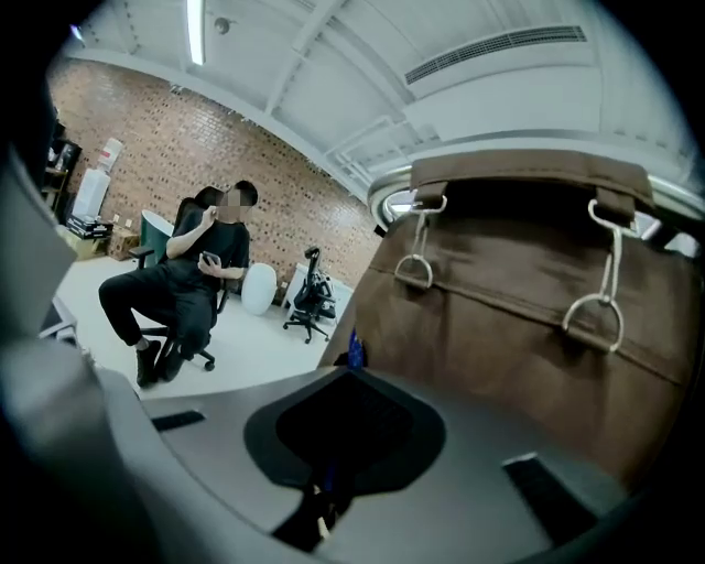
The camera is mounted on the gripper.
1. In this picture, how far from the camera is the surface at [382, 185]?
Approx. 0.16 m.
2. Estimate depth: the surface at [432, 345].
Approx. 0.09 m.
3. Please report the distance between the lens and the surface at [332, 219].
Approx. 2.93 m.
4. Estimate the distance between the camera and the surface at [408, 148].
Approx. 1.79 m.
5. Compute the norm of the vector from the surface at [408, 149] to the surface at [432, 345].
Approx. 2.53 m.
